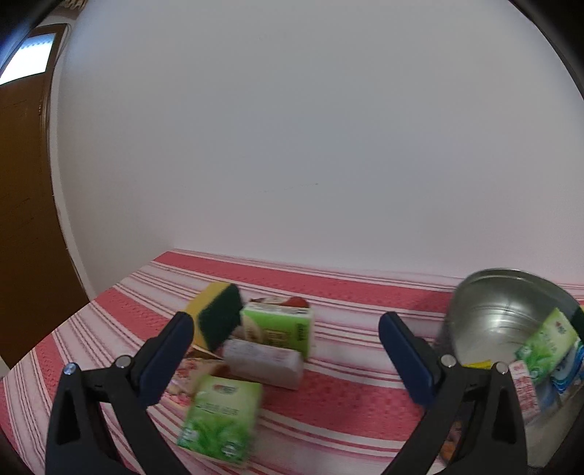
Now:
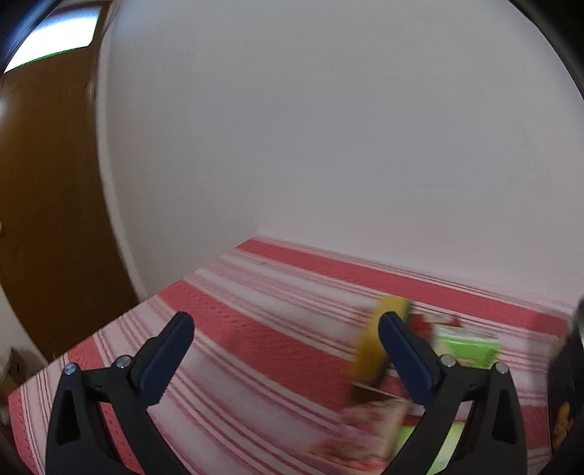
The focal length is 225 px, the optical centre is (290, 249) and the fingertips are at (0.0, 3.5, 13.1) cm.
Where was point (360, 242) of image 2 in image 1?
[251, 243]
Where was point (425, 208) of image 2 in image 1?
[300, 205]
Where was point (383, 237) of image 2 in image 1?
[269, 237]
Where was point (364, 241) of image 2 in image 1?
[254, 242]
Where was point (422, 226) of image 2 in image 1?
[300, 223]
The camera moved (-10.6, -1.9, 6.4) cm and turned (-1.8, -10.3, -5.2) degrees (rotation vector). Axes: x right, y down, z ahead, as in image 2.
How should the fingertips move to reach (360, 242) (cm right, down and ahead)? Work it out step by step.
Same point in image 1: (251, 243)
Lens distortion: small
Corrected for the turn = (251, 243) rotated by (1.8, 10.3, 5.2) degrees = (293, 234)
Shift in x = 293 - 360 = -67 px
Pixels from centre = 293 - 290 = 3 px
Depth = (focal length * move right - pixels from centre * move ahead) / shift = (225 * (-10.6) - 3 * 6.4) / (-67) = (-2385 - 19.2) / (-67) = -2404.2 / (-67) = 35.9 cm
Right of the camera: about 11.5 cm
Down from the camera: about -1.2 cm
From the fingertips = (right, down, depth) - fingertips = (11.5, -1.2, 35.9) - (0.0, 3.5, 13.1) = (11.5, -4.7, 22.8) cm
Between the fingers? no
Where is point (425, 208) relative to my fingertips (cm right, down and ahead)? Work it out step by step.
Same point in image 1: (300, 205)
Lens distortion: too large to triangulate
Depth: about 28.2 cm
Right of the camera: about 19.7 cm
Down from the camera: about -6.0 cm
From the fingertips = (right, down, depth) - fingertips = (19.7, -6.0, 28.2) - (0.0, 3.5, 13.1) = (19.7, -9.5, 15.1) cm
Between the fingers? no
